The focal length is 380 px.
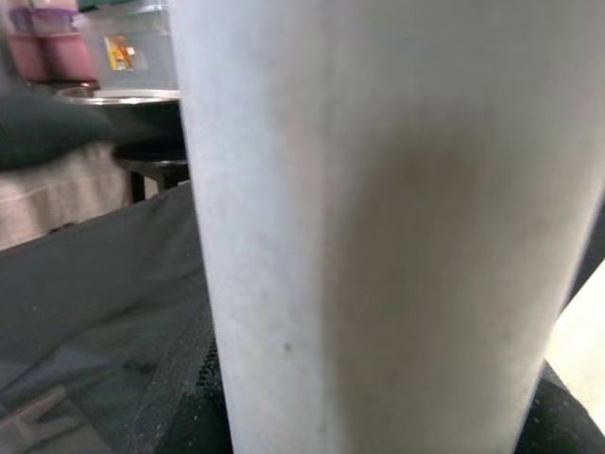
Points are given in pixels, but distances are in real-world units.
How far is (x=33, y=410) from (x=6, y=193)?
0.658 meters

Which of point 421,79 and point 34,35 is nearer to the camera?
point 421,79

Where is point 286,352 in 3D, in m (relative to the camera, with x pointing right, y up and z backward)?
(-0.003, -0.018, -0.055)

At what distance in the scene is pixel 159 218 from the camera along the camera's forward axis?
372 millimetres

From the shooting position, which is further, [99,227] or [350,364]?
[99,227]

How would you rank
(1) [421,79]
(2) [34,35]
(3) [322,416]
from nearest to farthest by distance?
(1) [421,79] → (3) [322,416] → (2) [34,35]

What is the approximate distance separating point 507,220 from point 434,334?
0.68 inches

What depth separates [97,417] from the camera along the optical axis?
18.1 centimetres

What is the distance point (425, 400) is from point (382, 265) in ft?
0.078

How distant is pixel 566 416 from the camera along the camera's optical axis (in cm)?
6.2

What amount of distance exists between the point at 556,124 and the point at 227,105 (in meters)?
0.036

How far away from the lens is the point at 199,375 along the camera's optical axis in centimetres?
6.5

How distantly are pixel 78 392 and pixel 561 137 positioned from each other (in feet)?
0.759

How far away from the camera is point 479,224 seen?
45mm

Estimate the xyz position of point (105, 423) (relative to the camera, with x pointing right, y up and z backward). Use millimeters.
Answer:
(-94, -93, -178)

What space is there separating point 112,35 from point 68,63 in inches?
9.34

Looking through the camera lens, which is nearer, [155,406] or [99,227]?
[155,406]

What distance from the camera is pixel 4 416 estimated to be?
186 mm

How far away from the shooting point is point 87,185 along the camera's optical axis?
78.7cm

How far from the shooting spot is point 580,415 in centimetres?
6.2

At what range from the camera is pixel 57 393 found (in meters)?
0.196

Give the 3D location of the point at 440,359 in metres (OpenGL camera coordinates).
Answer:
(0.018, -0.018, -0.052)

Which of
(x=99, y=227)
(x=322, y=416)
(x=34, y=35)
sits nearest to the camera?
(x=322, y=416)
